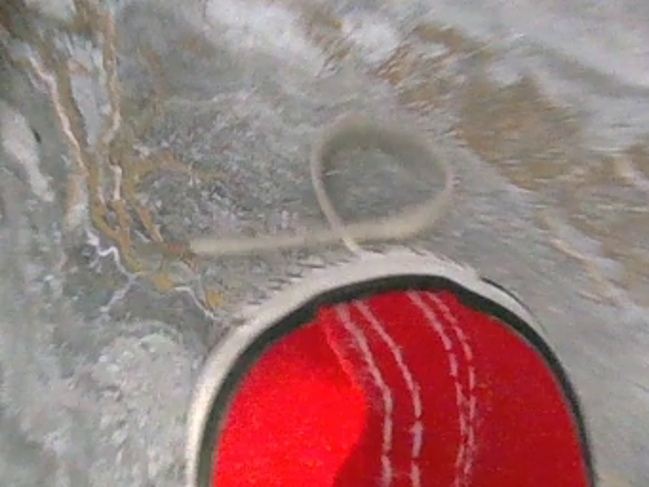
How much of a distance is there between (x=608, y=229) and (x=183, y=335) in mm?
122

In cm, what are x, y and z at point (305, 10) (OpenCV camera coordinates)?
(-0.5, -6.7, 22.3)

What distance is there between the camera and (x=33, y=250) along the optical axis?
0.709 feet

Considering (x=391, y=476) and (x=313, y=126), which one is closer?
(x=391, y=476)

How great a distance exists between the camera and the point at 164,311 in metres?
0.210

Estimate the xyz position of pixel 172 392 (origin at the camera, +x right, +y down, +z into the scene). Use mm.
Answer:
(-42, 42, 206)

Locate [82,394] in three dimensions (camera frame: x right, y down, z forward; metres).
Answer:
(-0.067, 0.042, 0.208)

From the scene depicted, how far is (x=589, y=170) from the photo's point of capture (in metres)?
0.209

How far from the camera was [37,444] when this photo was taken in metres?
0.207

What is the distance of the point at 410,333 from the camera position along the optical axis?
0.074 meters

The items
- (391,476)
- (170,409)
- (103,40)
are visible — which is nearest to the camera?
(391,476)

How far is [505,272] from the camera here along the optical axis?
0.674 feet

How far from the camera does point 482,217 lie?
0.209 m

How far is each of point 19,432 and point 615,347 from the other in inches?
6.60

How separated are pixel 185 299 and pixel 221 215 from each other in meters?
0.026

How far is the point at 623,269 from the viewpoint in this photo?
0.203 m

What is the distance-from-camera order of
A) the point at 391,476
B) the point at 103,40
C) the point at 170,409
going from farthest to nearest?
1. the point at 103,40
2. the point at 170,409
3. the point at 391,476

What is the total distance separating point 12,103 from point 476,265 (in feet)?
0.463

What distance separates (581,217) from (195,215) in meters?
0.109

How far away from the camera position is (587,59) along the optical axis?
214mm

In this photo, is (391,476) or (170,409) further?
(170,409)

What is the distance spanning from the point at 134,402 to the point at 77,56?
0.101 m

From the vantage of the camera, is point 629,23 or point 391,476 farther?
point 629,23
